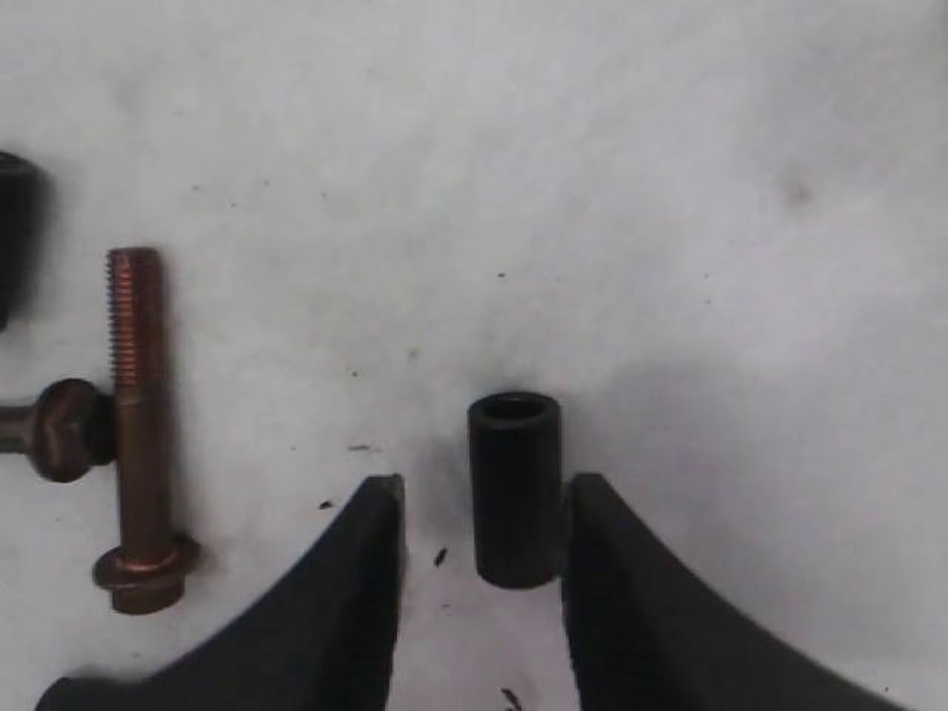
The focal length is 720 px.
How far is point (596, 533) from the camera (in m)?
0.095
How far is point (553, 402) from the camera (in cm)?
14.6
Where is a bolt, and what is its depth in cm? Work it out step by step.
Location: (142, 573)
Opposite edges: (144, 613), (160, 261)
Size in the image = √((160 - 144)² + (613 - 261)²) = 352 px
Physical size ≈ 7.7 cm
Depth = focal length · physical size / size in the image = 720 · 7.7 / 352 = 15.8 cm
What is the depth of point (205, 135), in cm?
15.0
